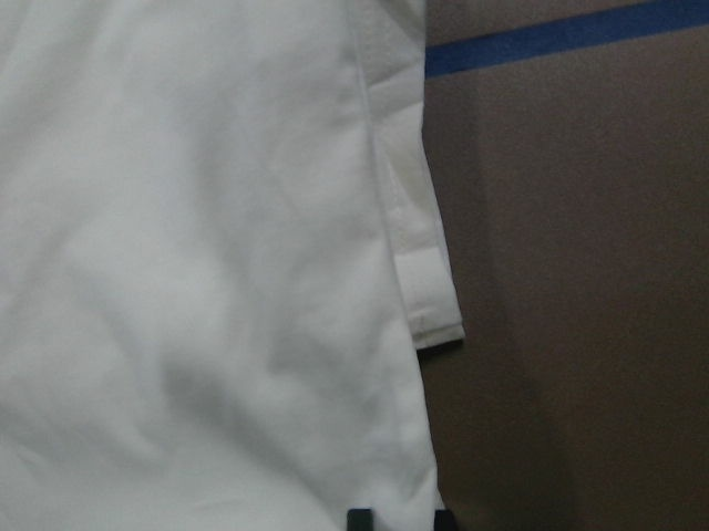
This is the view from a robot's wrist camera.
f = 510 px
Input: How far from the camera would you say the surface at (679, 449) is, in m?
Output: 0.147 meters
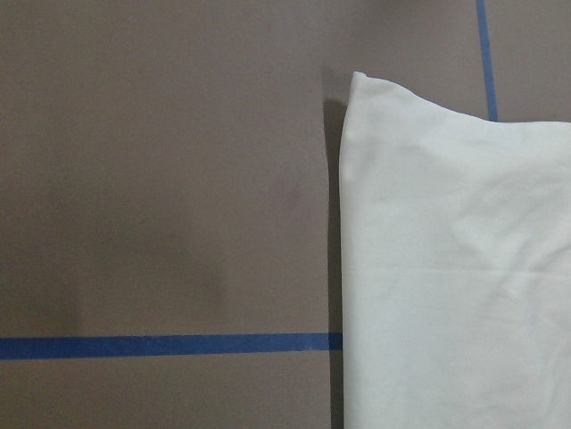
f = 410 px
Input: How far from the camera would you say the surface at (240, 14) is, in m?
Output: 0.271 meters
